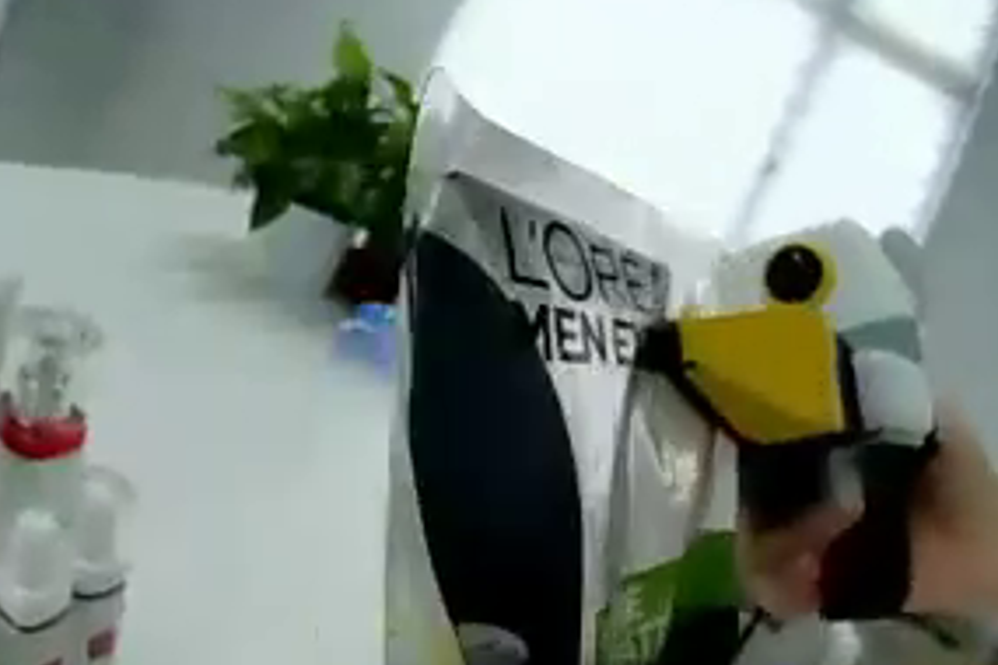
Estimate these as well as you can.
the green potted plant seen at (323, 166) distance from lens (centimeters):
91
